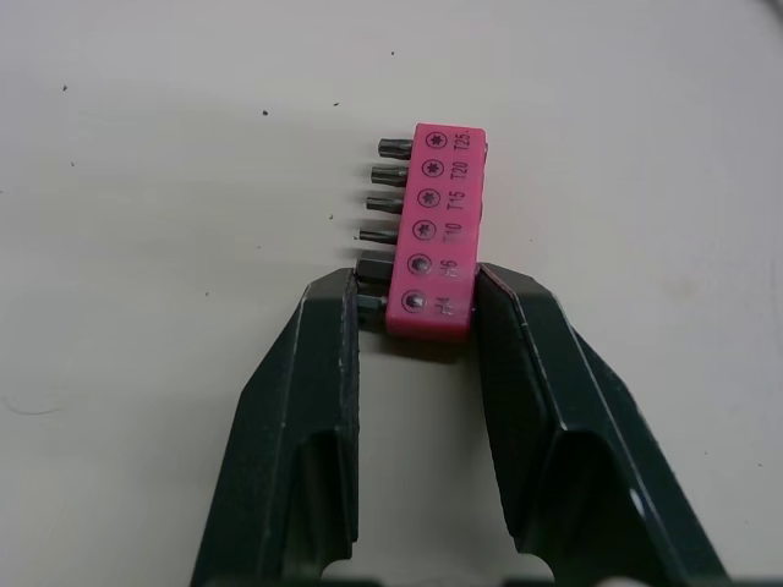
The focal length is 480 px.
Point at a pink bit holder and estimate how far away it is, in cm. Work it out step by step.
Location: (439, 225)
Edges: (399, 227), (478, 236)
Size in the image = sqrt((478 - 399)**2 + (236 - 227)**2) = 80 px
True size ~ 1.5 cm
Distance from the camera = focal length * true size / size in the image = 480 * 1.5 / 80 = 9.0 cm
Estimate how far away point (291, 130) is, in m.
0.117
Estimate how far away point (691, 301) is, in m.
0.100
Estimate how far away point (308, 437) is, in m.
0.059
